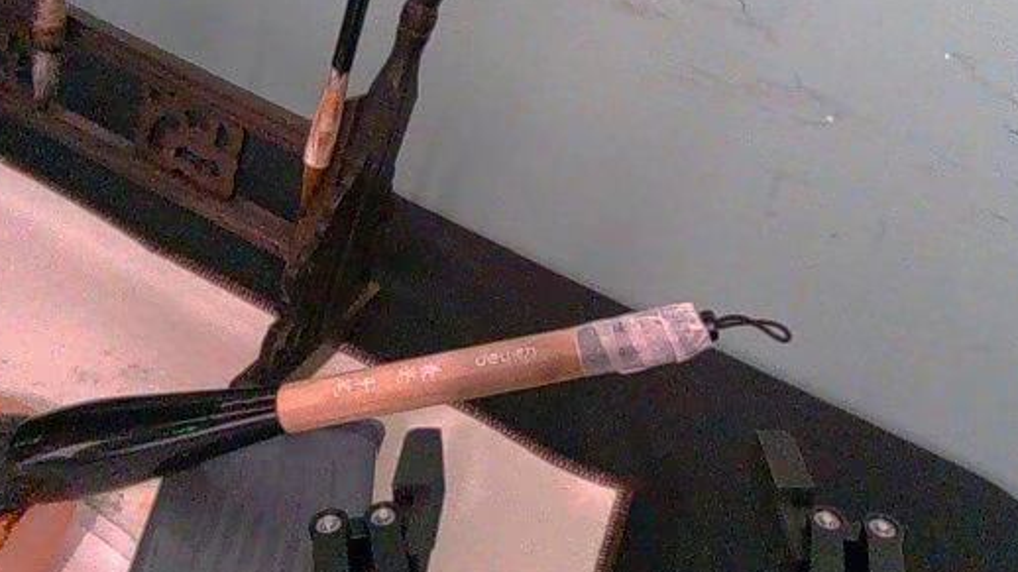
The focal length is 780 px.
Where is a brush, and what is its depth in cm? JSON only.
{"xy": [317, 158], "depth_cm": 27.9}
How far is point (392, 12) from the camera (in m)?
0.459
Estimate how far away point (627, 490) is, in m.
0.331
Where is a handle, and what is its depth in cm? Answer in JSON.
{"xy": [671, 335], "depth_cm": 19.6}
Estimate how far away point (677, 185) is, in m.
0.448
